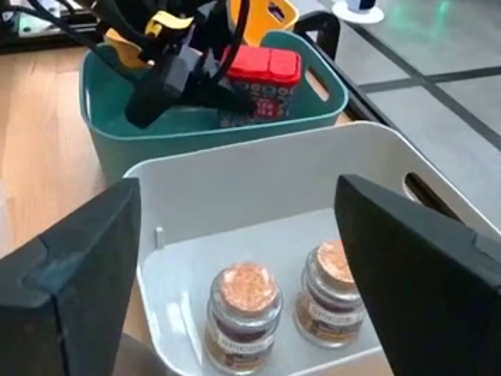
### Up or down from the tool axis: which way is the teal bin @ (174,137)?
down

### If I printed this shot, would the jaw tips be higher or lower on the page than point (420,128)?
lower

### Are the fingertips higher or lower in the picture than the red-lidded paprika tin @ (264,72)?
lower

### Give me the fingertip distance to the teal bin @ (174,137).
21.0 cm

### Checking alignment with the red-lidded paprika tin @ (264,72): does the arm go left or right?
right

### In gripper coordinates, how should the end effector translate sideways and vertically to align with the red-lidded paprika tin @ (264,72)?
right by 4.6 cm / down by 3.8 cm

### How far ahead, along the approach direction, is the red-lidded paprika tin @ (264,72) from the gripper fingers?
26.9 cm

